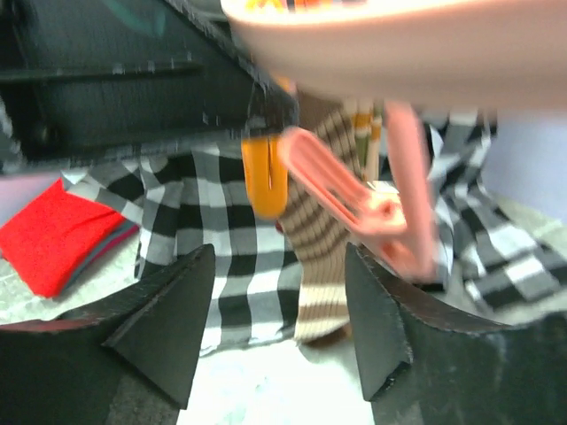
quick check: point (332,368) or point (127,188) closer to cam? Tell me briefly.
point (332,368)
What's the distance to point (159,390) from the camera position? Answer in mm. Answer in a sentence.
Point (159,390) sits about 89 millimetres away.
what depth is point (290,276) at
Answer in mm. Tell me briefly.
Close to 430 millimetres.
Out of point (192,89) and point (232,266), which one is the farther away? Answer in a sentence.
The more distant is point (232,266).
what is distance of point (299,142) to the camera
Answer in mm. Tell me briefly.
108 millimetres.
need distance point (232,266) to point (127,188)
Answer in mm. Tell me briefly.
~172 millimetres
